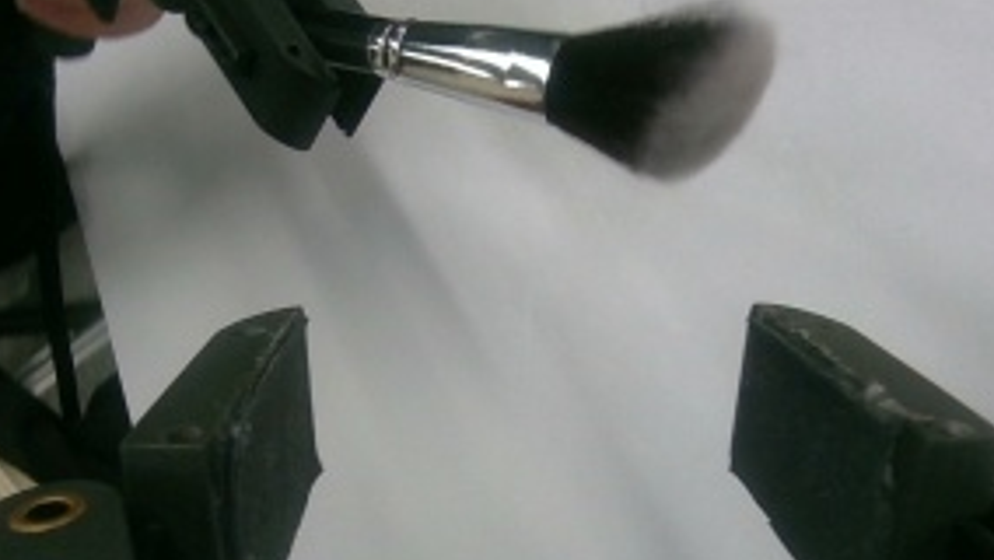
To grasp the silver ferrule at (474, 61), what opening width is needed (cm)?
1.2 centimeters
